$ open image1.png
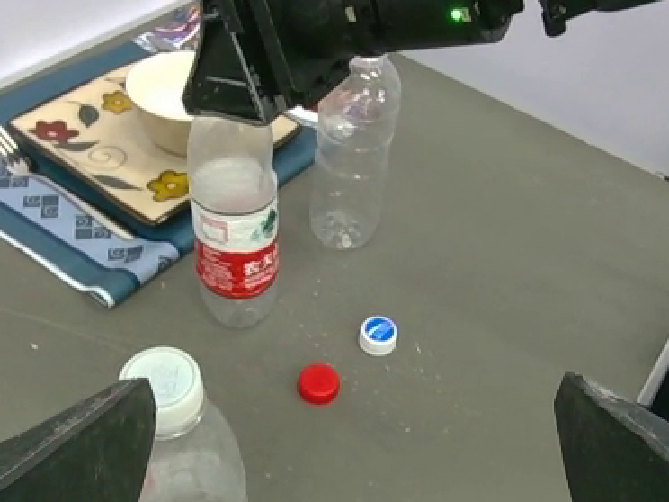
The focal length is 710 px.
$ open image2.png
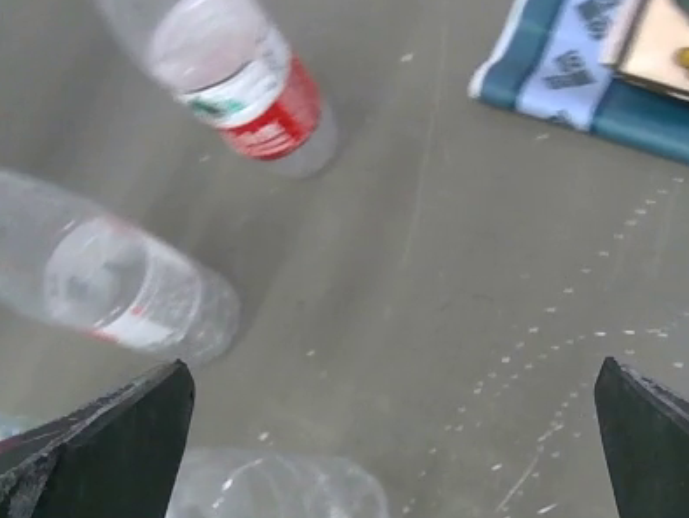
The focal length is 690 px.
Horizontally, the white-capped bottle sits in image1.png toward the left.
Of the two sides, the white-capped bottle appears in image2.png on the left.
